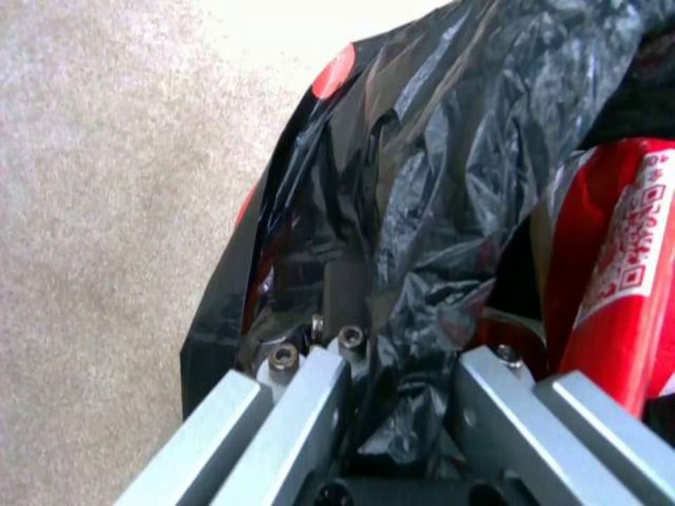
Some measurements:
What's the range from the camera to the spot at (269, 46)? Answer in mm. No need to be exact. 567mm
Work out how far the spot at (178, 132) is from the camera's viewpoint. Answer in mm. No need to be exact. 435mm
The spot at (614, 435) — depth? Answer in mm. No need to be exact. 71mm
Straight-line distance, the spot at (455, 358) to the spot at (614, 435)? Answer in mm. No need to be exact. 35mm
Which one's further back, the spot at (455, 358) or the spot at (118, 268)? the spot at (118, 268)
